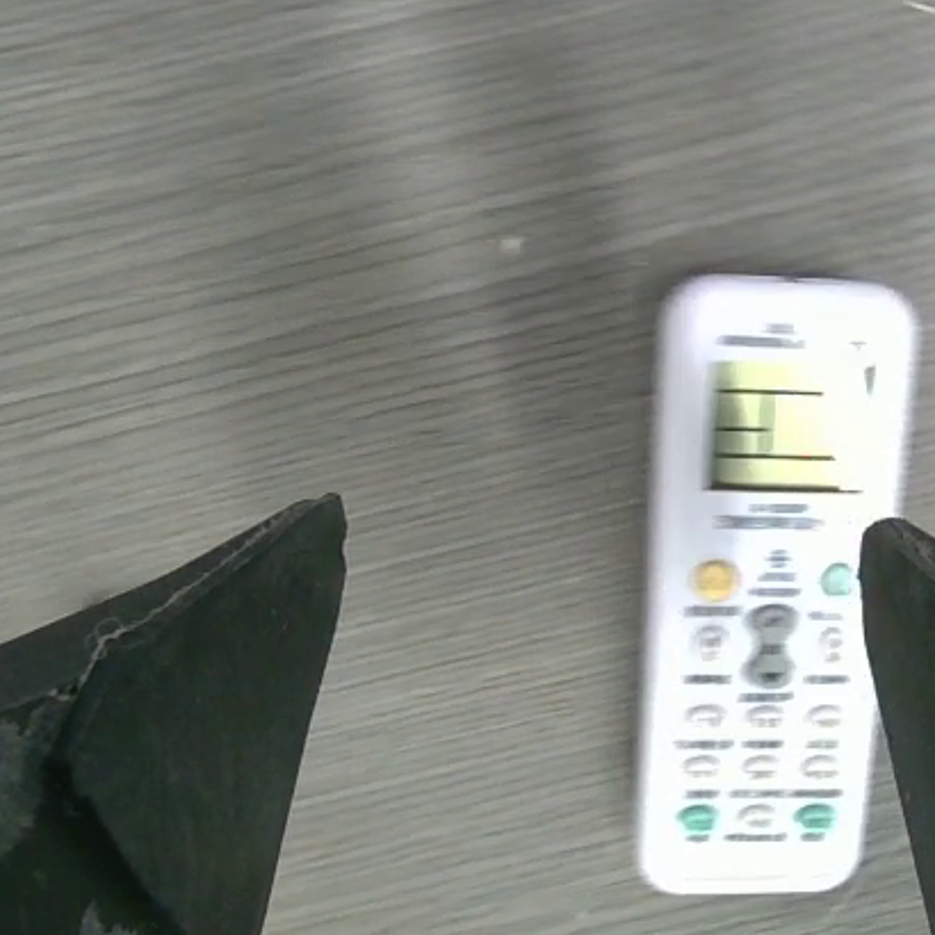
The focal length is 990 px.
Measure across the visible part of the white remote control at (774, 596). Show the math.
Real size ≈ 13.1 cm
Opposite edges: (760, 892), (791, 280)
Apparent size = √((791 − 760)² + (892 − 280)²) = 613 px
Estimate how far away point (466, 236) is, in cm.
20.1
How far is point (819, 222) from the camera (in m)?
0.21
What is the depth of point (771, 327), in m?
0.19
